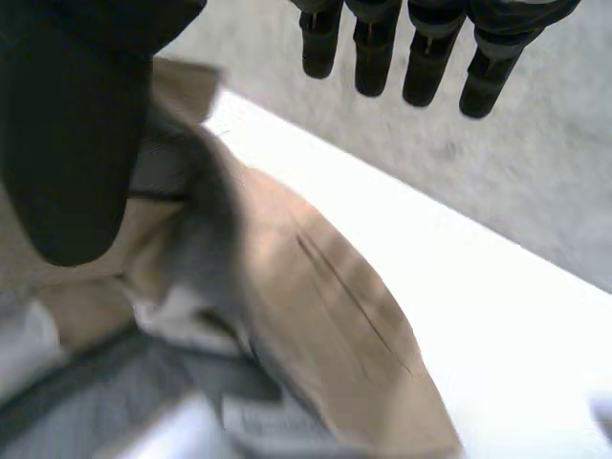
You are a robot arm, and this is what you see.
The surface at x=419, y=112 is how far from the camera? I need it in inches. 20.9
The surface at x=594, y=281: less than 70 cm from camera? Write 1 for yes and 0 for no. 1
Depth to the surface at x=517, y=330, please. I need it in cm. 31.6
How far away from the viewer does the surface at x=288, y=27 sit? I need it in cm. 59.3
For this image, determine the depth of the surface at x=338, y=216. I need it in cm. 38.1
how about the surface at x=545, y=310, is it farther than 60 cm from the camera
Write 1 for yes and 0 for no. 0
